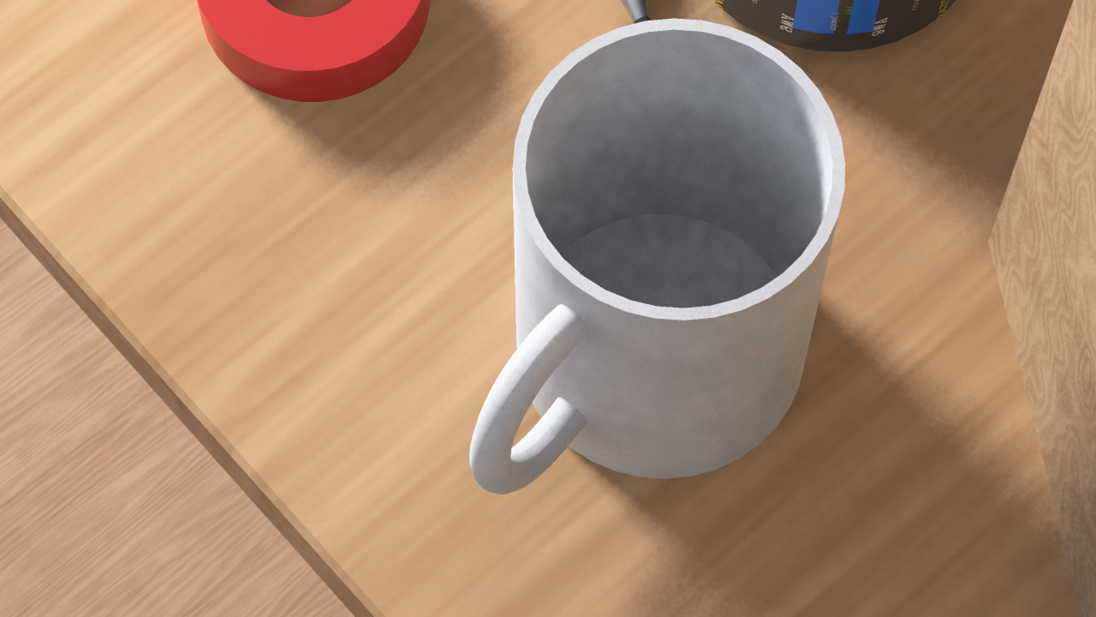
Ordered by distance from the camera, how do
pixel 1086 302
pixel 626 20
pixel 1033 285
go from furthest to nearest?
pixel 626 20 > pixel 1033 285 > pixel 1086 302

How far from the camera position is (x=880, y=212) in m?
0.79

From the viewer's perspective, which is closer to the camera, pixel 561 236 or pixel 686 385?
pixel 686 385

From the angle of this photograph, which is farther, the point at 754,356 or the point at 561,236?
the point at 561,236

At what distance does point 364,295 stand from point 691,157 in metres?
0.10

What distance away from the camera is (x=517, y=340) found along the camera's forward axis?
766 millimetres

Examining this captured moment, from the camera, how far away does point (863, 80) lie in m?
0.81

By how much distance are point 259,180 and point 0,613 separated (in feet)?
2.44

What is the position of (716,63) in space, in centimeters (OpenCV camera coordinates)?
(4.1, -6.0, 70.3)

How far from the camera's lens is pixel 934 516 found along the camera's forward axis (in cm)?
76.0

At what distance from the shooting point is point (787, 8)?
0.79 meters

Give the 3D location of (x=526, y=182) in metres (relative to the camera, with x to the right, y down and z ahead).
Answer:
(-0.005, -0.030, 0.675)

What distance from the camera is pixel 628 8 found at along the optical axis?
0.81 m

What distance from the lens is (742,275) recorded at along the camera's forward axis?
0.78 metres

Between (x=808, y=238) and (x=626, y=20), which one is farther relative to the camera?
(x=626, y=20)

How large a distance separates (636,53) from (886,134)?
0.13 metres

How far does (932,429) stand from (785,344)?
3.16 inches

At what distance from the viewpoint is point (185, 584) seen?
1.49m

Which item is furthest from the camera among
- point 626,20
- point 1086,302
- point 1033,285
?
point 626,20

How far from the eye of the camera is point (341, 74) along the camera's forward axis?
0.79 meters

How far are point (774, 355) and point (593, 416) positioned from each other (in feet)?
0.18

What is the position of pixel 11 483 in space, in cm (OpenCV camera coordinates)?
(-28.1, 9.2, 151.5)

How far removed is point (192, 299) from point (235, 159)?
0.04 m
